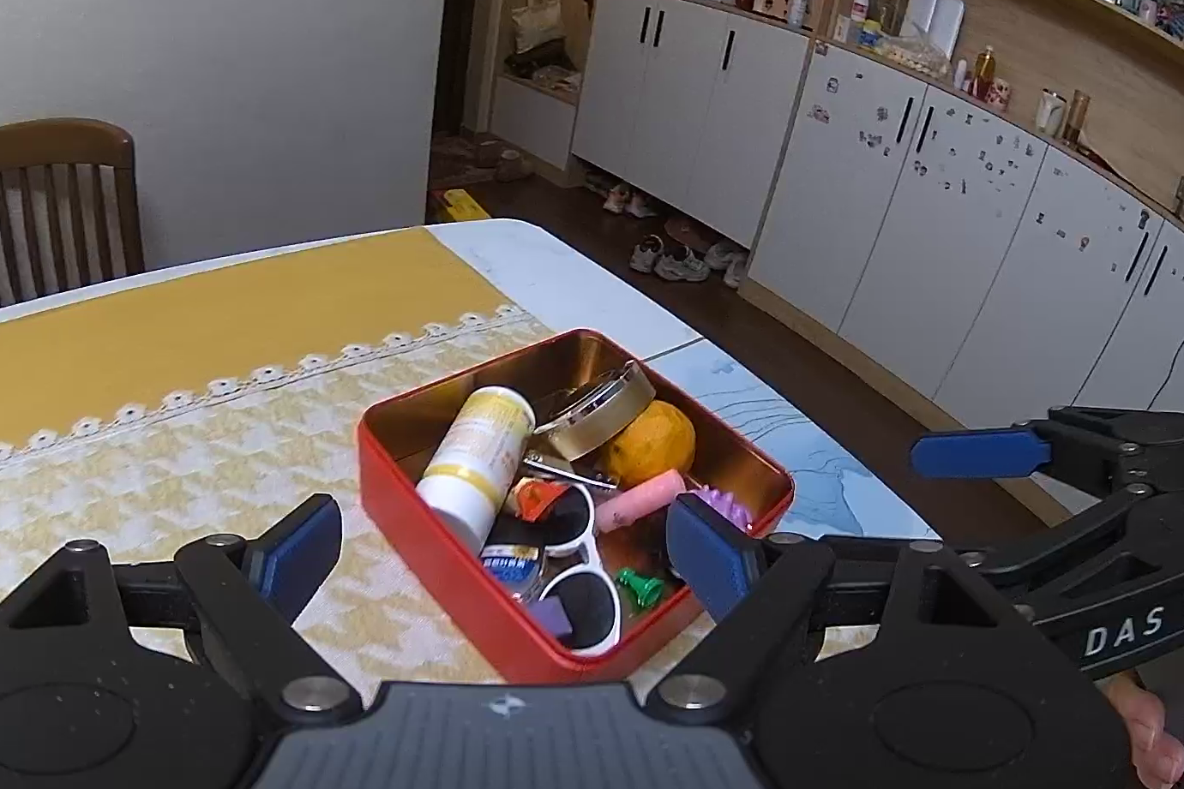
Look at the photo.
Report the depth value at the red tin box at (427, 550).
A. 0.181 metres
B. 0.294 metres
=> B
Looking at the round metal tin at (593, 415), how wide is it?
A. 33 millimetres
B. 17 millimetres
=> A
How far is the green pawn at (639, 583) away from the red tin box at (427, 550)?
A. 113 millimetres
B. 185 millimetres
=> A
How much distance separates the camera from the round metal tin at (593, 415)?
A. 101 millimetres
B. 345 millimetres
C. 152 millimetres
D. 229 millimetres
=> B
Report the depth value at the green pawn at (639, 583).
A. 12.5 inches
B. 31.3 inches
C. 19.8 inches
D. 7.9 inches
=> A
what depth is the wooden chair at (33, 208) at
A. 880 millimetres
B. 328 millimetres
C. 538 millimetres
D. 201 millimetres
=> A
